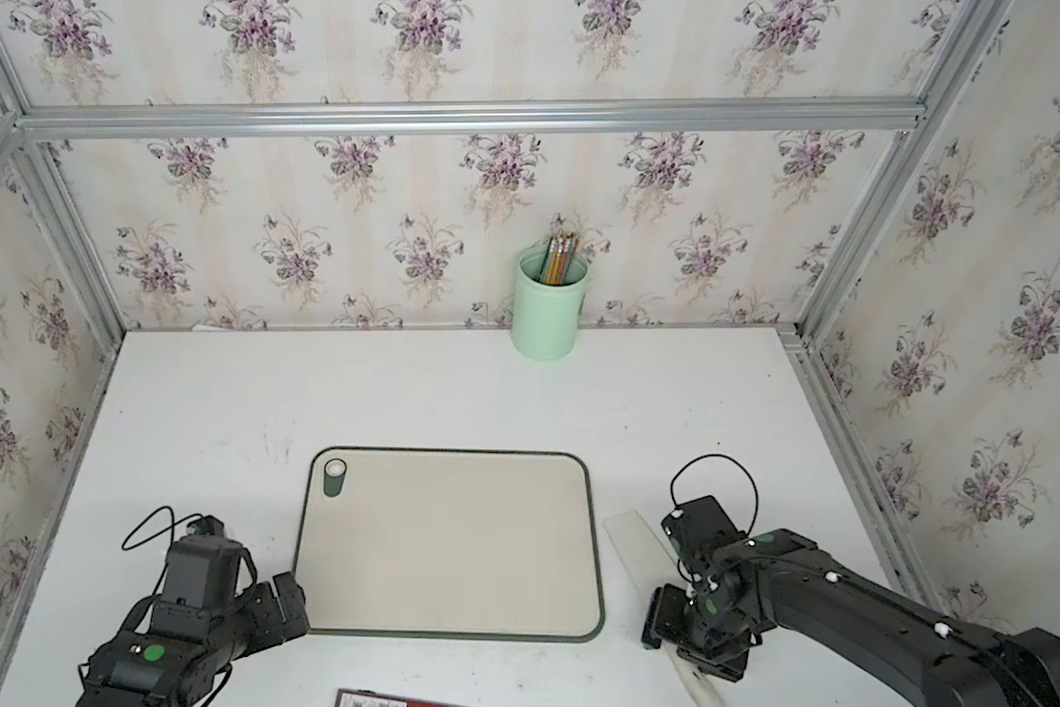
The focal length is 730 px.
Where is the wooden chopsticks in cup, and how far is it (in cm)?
(559, 249), 110.6 cm
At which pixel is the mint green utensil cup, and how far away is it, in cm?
(546, 316), 114.0 cm
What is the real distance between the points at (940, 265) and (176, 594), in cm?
104.0
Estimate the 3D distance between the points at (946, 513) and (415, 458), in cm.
72.3
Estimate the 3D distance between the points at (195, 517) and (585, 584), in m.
0.48
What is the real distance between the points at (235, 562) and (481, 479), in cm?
44.5
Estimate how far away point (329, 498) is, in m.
1.02
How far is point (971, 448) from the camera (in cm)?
93.3
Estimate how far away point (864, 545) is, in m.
0.98
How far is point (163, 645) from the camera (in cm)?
58.3
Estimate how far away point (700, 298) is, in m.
1.25
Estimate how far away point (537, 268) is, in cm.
115.8
